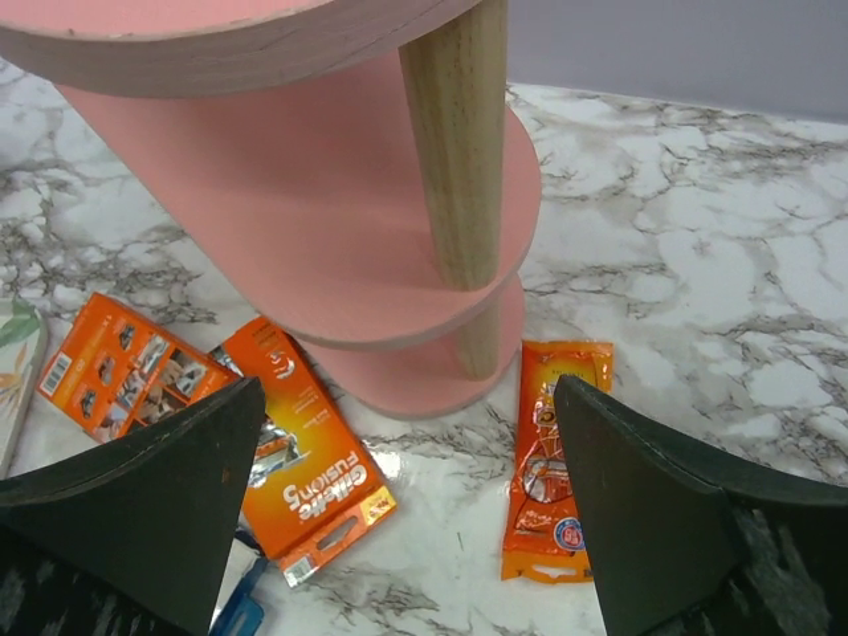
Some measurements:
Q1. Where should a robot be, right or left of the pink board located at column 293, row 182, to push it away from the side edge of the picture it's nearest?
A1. Left

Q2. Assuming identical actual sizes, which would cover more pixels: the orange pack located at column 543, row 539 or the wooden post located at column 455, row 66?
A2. The wooden post

